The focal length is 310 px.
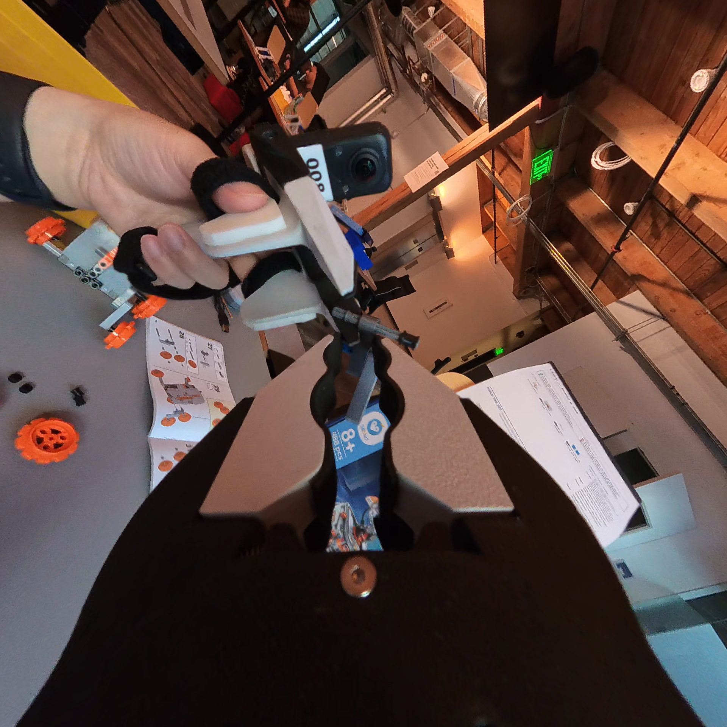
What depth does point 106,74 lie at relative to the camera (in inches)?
75.50

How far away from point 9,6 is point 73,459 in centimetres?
52.5

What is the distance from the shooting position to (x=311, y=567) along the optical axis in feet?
0.168

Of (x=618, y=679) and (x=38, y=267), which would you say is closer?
(x=618, y=679)

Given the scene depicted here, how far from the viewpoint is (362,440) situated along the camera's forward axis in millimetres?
420

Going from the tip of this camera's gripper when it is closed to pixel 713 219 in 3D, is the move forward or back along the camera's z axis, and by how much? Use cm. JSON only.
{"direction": "forward", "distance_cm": 215.7}

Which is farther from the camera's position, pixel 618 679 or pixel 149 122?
pixel 149 122

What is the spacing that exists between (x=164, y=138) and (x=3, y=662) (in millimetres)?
334

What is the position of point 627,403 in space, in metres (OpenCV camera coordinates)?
(3.244, 0.487, 3.752)

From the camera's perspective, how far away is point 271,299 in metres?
0.172

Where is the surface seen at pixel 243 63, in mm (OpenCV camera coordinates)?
(-1572, -3923, 3987)

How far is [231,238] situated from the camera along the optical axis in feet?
0.450

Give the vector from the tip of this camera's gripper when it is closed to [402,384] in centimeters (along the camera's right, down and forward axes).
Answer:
(1.5, 2.0, -5.2)

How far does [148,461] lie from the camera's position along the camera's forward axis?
0.332 m

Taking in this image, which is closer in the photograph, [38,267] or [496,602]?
[496,602]

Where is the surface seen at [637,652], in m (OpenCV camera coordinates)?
(0.041, 0.043, 0.045)

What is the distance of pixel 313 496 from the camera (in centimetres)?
7.0

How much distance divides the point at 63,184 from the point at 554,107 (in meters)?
4.325

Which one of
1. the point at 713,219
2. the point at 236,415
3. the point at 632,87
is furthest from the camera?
the point at 632,87

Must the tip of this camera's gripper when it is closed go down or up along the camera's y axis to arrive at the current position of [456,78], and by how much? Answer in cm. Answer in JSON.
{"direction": "up", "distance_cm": 352.5}

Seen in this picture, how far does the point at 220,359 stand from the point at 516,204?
16.030 ft

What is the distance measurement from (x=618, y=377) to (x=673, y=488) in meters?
1.328

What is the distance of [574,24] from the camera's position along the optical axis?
8.178 feet

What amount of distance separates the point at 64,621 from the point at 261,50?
497.8 centimetres

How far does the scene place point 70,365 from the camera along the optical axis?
311 millimetres

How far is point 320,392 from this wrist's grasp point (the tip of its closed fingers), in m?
0.059

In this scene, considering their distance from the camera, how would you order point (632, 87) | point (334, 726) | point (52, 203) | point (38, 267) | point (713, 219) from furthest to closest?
point (632, 87)
point (713, 219)
point (38, 267)
point (52, 203)
point (334, 726)
